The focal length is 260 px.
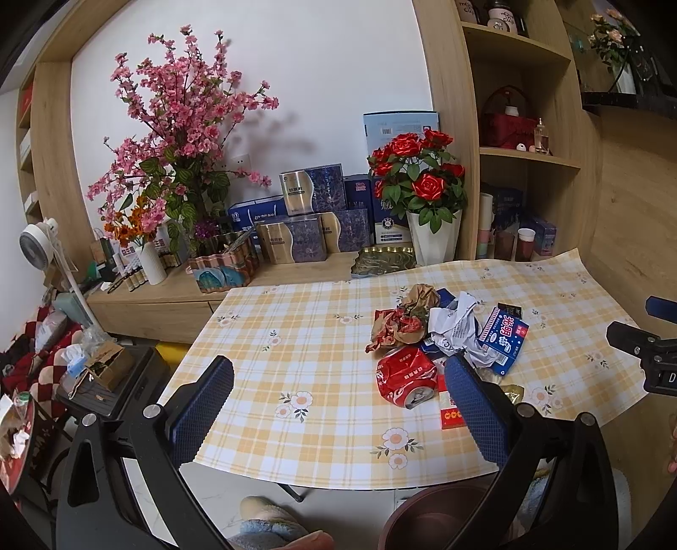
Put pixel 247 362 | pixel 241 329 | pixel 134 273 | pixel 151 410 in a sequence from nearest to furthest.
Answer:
pixel 151 410 → pixel 247 362 → pixel 241 329 → pixel 134 273

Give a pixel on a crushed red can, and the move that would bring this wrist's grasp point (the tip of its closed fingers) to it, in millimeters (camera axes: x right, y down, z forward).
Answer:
(406, 375), offset (116, 120, 269)

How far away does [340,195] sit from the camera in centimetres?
85.7

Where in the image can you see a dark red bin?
(432, 516)

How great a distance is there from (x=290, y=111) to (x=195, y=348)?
906 mm

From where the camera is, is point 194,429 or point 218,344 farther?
point 218,344

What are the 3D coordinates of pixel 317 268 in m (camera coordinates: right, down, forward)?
(-0.064, -0.043, 0.900)

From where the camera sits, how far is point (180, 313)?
3.009 ft

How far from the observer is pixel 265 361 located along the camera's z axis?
1.661 feet

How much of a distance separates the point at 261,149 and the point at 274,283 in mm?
570

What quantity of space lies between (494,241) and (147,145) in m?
1.332

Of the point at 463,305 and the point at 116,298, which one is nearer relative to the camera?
the point at 463,305

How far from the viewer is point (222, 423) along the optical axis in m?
0.377

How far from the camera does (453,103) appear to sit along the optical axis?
0.590 meters

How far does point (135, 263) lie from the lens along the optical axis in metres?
1.024

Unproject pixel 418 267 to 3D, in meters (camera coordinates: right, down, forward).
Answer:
(0.264, -0.046, 0.814)

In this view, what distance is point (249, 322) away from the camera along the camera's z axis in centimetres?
63.1

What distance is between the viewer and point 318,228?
0.881 metres

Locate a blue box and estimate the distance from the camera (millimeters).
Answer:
(506, 334), 374 millimeters

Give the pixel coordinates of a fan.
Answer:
(38, 246)

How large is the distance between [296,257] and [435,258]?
1.600 ft

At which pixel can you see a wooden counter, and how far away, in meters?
(296, 275), 0.881 meters
